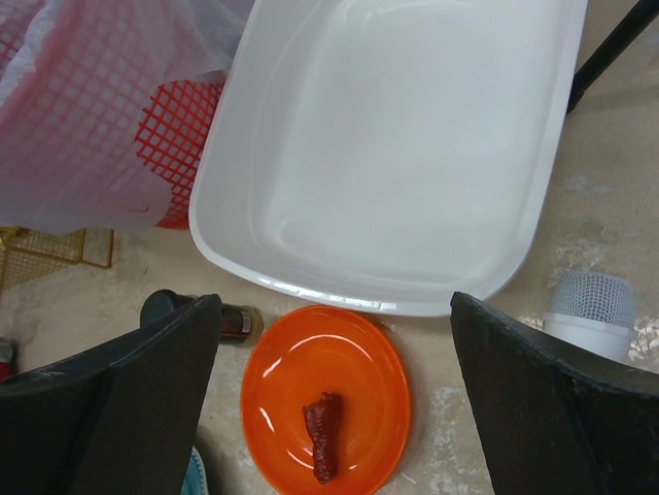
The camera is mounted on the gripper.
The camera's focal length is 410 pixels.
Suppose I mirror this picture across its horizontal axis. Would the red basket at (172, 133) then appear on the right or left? Left
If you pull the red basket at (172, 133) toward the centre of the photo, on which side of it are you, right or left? Right
